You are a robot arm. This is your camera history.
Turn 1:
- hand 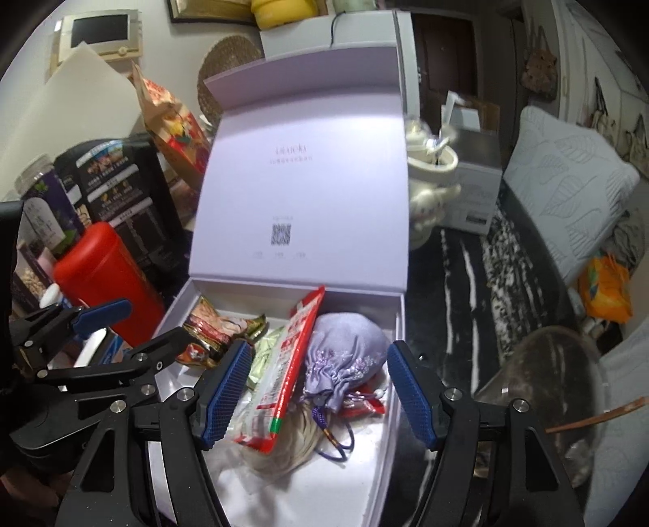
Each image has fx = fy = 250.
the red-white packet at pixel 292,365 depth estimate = 0.154 m
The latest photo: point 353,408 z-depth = 0.162 m
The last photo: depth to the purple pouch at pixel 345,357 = 0.154 m
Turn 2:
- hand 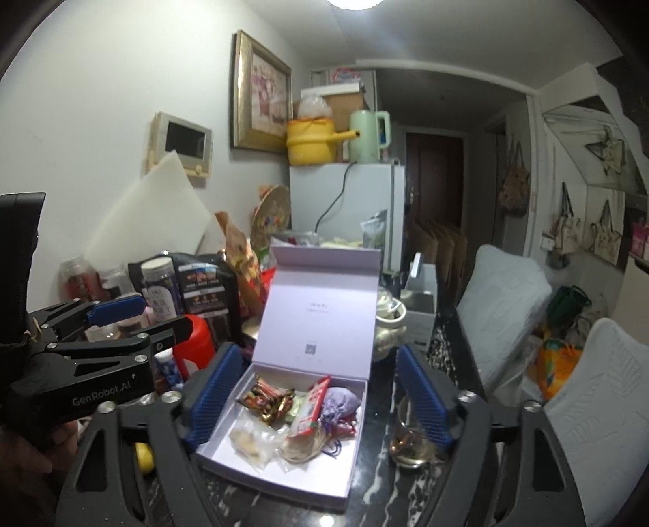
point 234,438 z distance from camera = 0.329 m
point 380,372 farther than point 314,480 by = 0.227 m
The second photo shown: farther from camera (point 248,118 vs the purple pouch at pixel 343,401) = point 248,118
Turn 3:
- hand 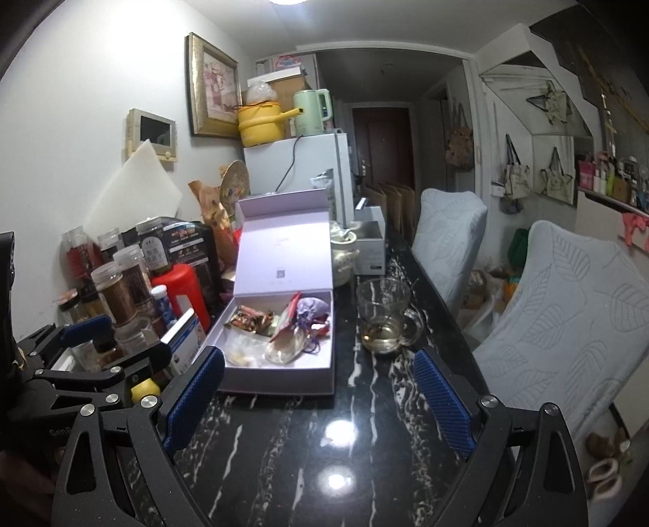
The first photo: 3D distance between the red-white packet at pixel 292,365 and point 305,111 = 0.247 m
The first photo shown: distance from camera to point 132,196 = 0.237 m
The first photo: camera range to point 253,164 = 0.238 m
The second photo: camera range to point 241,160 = 0.825 m
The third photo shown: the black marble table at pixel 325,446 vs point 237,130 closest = the black marble table at pixel 325,446
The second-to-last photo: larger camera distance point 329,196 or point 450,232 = point 450,232
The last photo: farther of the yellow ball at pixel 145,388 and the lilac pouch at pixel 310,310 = the lilac pouch
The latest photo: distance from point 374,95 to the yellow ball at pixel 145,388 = 3.860 m
